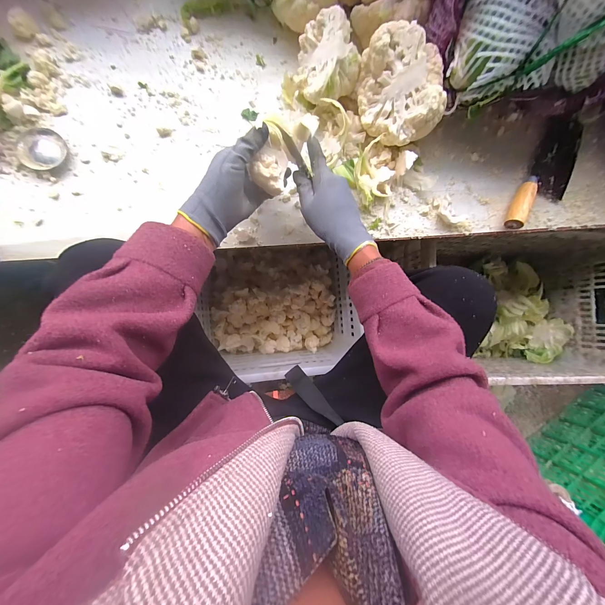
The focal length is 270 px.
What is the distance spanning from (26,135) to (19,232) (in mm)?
142

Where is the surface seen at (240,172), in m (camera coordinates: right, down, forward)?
(-0.073, -0.155, 0.318)

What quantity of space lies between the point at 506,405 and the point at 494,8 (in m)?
0.992

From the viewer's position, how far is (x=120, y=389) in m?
0.218

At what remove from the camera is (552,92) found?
44.0cm

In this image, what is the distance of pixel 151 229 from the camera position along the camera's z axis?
0.287 metres

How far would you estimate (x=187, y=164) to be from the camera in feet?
1.417

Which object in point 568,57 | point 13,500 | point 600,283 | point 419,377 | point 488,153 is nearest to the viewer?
point 13,500

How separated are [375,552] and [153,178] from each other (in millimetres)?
519

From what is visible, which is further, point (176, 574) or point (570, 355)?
point (570, 355)

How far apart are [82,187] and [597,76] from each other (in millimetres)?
795

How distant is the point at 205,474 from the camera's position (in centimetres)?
15.0

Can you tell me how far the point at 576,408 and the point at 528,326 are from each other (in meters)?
0.382

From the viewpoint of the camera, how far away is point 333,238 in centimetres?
35.2

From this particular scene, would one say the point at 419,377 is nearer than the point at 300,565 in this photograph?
No

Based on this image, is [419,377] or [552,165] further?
[552,165]

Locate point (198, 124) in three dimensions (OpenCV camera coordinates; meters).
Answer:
(-0.169, -0.290, 0.435)

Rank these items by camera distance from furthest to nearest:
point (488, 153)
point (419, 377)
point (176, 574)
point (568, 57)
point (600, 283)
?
point (600, 283) > point (488, 153) > point (568, 57) > point (419, 377) > point (176, 574)

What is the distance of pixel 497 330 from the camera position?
2.591 feet

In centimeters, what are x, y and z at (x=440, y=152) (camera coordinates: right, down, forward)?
(25.3, -27.4, 48.9)

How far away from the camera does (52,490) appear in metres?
0.145

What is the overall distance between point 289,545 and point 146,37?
0.670 meters

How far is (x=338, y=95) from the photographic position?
423mm
